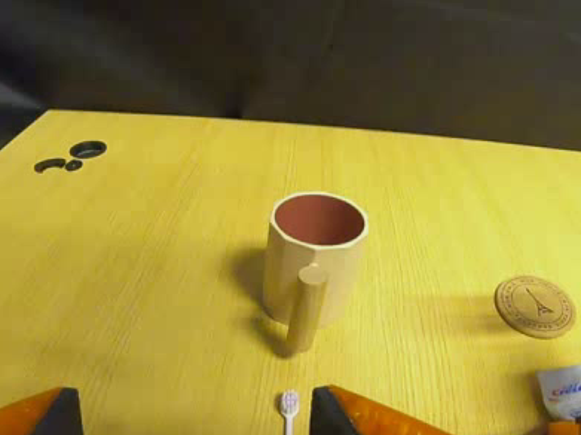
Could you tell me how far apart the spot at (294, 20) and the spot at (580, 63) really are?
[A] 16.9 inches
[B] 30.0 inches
[A] 16.9 inches
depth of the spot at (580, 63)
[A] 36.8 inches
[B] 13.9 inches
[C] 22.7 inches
[C] 22.7 inches
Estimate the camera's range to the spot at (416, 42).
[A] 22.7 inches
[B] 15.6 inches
[A] 22.7 inches
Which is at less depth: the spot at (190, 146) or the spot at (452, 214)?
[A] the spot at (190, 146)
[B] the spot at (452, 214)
[B] the spot at (452, 214)
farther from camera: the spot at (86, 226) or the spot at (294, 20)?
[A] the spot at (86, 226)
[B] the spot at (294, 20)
[B] the spot at (294, 20)
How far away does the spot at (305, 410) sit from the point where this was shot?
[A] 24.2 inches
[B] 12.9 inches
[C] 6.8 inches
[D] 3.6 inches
[B] 12.9 inches
